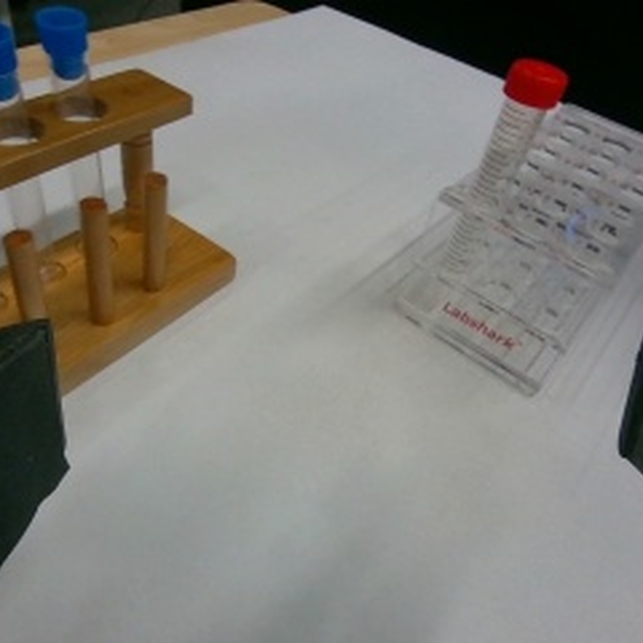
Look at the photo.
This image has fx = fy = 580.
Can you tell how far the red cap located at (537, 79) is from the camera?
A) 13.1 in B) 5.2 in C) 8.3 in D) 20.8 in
C

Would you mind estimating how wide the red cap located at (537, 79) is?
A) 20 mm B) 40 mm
A

